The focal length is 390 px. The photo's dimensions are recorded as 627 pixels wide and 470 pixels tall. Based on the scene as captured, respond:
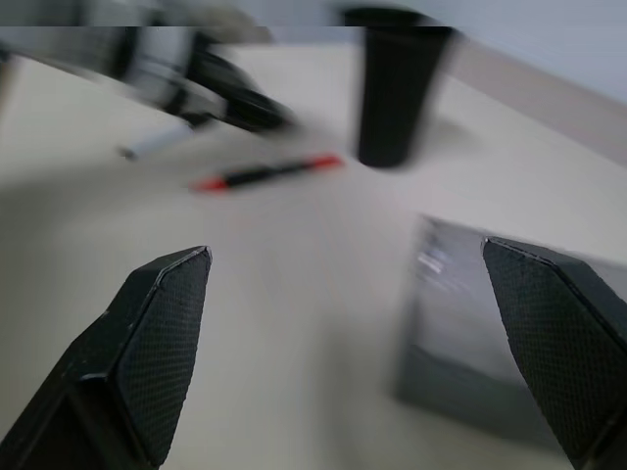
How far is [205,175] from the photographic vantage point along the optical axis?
32.3cm

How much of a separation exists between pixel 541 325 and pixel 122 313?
78 millimetres

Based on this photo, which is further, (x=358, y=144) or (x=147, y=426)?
(x=358, y=144)

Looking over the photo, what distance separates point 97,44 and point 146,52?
0.088 feet

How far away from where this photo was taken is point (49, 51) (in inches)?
8.57

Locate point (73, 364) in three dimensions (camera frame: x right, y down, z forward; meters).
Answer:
(-0.035, 0.019, 0.057)

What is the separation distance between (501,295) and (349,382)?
0.114 m

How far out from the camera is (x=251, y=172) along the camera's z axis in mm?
328

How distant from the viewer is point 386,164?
34.8cm

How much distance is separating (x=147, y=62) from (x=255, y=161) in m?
0.125

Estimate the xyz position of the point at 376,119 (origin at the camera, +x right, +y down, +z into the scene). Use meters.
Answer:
(0.056, -0.095, 0.321)

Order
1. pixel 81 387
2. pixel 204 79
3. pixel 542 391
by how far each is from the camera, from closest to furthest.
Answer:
pixel 81 387
pixel 542 391
pixel 204 79

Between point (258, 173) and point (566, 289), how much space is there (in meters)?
0.281

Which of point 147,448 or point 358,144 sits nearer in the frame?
point 147,448

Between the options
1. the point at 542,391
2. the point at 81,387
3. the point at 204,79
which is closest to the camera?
the point at 81,387

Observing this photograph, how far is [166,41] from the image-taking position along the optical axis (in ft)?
0.789

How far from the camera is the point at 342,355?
199 mm

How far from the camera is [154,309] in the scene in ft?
0.218

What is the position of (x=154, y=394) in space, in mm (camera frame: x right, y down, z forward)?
(-27, 27, 66)

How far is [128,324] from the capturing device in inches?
2.42

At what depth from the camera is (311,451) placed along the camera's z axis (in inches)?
6.44

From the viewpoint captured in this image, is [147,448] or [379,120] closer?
[147,448]

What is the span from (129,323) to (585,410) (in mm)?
76
